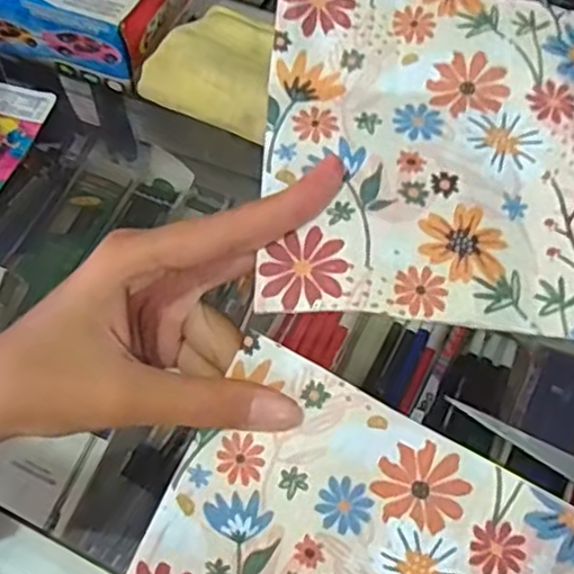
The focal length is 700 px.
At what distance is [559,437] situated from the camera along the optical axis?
1.804 ft

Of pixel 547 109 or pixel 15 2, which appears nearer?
pixel 547 109

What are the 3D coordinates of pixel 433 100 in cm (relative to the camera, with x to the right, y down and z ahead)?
(5.4, -6.8, 25.5)

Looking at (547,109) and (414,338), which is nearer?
(547,109)

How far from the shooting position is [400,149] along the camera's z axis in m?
0.24

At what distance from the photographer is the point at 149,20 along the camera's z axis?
0.41 metres

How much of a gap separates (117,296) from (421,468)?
11.2cm

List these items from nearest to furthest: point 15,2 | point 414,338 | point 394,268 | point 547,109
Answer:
point 394,268, point 547,109, point 15,2, point 414,338

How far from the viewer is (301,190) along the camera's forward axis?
0.23 m

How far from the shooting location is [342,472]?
236 mm

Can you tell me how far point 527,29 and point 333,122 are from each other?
84mm

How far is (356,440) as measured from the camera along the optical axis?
0.24 m

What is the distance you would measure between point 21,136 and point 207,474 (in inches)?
11.01

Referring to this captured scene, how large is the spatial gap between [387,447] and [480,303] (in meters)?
0.06

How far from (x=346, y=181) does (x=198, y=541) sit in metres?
0.13

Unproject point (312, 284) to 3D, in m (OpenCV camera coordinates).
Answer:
(0.008, -0.001, 0.224)

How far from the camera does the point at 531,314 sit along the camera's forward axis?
0.22 m

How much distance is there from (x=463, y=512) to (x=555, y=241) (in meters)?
0.09

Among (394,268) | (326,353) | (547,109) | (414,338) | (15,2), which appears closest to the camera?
(394,268)

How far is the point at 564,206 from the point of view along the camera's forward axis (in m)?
0.24

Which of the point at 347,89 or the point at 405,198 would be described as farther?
the point at 347,89

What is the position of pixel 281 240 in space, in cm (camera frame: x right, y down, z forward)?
(-0.2, -1.6, 23.3)

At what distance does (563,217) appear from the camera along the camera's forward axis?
235mm
